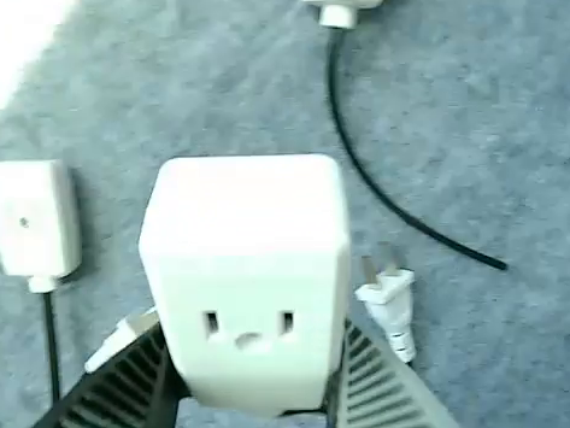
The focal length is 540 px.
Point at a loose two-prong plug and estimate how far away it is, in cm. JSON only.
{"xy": [387, 305], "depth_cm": 23.3}
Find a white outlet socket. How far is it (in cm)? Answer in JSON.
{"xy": [247, 269], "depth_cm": 9.0}
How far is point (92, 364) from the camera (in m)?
0.252
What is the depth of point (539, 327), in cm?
23.5
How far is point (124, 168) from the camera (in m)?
0.232
